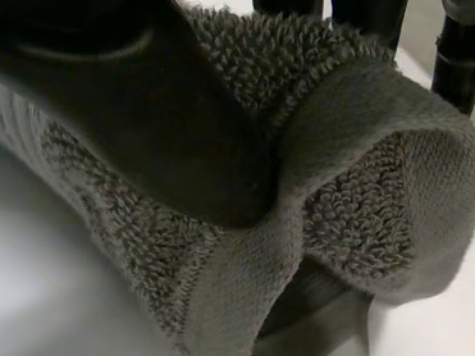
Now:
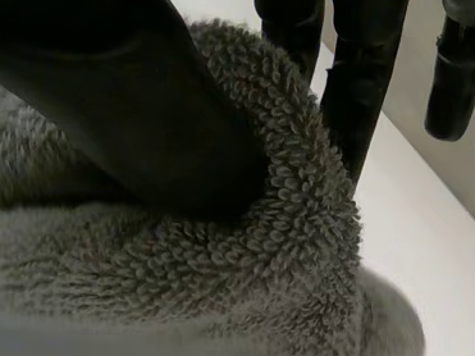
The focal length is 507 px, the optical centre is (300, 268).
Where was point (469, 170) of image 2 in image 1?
out of view
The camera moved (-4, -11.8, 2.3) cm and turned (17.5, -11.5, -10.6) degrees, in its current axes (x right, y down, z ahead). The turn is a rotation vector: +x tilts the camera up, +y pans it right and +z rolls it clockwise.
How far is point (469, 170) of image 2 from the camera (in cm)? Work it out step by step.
In image 1: out of view, so can't triangulate
Depth ≈ 71.2 cm
